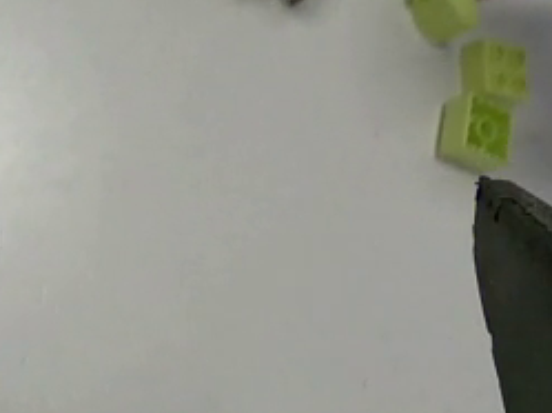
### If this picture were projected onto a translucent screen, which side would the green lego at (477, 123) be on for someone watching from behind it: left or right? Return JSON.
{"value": "left"}

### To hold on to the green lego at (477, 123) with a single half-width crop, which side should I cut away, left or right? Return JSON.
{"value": "left"}

